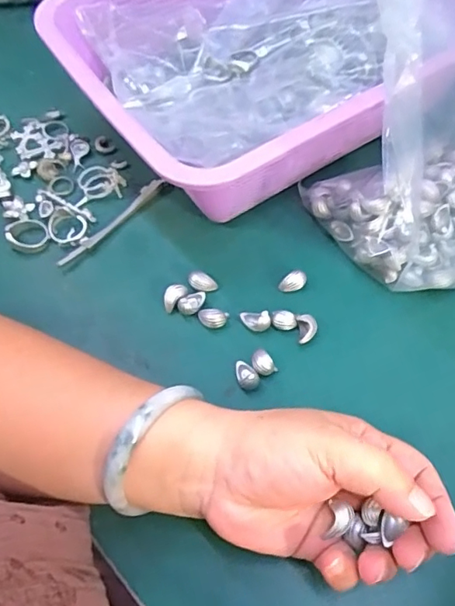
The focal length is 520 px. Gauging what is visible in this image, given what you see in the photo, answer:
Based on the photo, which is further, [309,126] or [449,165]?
[449,165]

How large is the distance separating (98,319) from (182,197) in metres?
0.12

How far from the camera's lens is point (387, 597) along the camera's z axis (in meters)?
0.26

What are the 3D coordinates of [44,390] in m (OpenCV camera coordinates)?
(-0.085, 0.043, 0.262)

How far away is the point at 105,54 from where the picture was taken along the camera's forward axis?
42.9cm

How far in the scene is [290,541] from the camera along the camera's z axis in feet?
0.80

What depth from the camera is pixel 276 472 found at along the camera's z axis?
214 millimetres

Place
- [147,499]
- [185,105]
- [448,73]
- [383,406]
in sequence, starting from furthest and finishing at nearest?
[185,105] → [448,73] → [383,406] → [147,499]

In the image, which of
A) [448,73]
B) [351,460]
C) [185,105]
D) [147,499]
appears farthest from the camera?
[185,105]

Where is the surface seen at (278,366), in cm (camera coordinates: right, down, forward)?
(3.5, 4.2, 33.1)

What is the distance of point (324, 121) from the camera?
325 millimetres

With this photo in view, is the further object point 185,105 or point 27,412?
point 185,105

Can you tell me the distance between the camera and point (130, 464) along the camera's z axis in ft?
0.81

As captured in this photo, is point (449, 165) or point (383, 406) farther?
point (449, 165)

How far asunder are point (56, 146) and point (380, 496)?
1.195 ft

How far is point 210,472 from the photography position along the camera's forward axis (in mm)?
234

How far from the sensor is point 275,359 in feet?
1.09

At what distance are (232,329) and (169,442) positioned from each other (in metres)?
0.12

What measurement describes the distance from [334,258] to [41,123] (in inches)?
10.20

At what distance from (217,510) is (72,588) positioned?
0.06 metres

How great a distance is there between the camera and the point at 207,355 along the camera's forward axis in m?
0.34

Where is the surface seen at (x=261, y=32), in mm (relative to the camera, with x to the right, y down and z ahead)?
(31, -218, 431)
